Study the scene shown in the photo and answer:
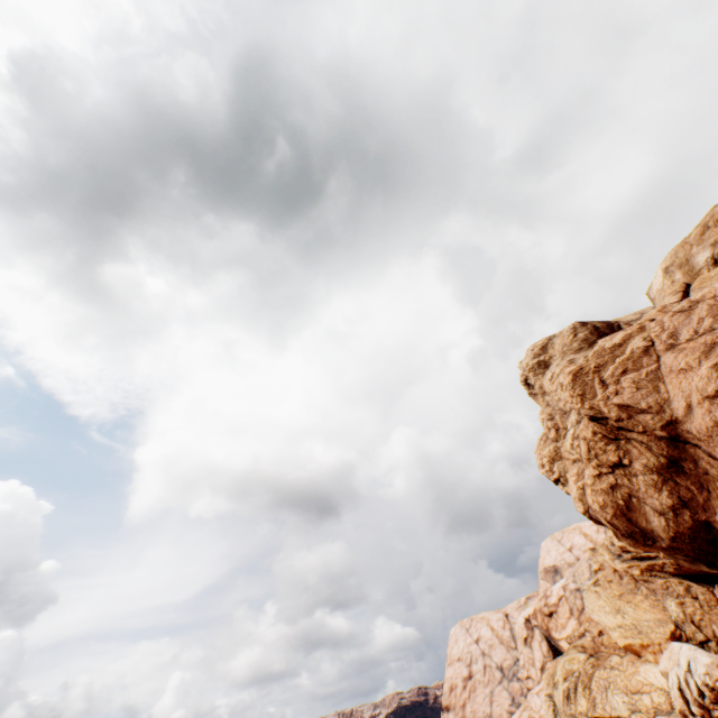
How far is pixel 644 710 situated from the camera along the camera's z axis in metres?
51.8

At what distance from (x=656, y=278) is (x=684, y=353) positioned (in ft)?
52.4

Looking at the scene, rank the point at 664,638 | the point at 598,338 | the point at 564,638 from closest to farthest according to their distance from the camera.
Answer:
the point at 598,338, the point at 664,638, the point at 564,638

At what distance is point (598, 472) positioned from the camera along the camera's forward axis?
71.4ft

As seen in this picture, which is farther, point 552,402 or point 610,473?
point 552,402

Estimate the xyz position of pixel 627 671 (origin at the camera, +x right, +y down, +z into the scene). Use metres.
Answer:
(42.92, 49.91, 57.34)

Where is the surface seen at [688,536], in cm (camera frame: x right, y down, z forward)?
(1720, 929, 1875)

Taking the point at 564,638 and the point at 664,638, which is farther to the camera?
the point at 564,638

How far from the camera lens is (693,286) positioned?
26.4 m

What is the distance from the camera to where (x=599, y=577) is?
63.8 meters

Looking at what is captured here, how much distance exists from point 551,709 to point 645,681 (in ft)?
58.3

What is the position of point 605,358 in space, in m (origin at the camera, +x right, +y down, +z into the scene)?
(15.12, -0.03, 22.05)

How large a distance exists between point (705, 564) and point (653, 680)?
55.7 meters

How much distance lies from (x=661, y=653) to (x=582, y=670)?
14.3 meters

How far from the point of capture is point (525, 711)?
74438 millimetres

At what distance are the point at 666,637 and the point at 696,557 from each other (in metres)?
51.4

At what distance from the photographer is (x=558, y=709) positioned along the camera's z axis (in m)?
62.5

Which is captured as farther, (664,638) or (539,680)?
(539,680)

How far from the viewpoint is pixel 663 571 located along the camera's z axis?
168 feet

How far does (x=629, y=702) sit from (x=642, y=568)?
20.6 metres

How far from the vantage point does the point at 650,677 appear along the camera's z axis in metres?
54.9

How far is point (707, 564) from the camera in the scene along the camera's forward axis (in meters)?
20.4

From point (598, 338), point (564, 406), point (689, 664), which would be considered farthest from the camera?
point (689, 664)
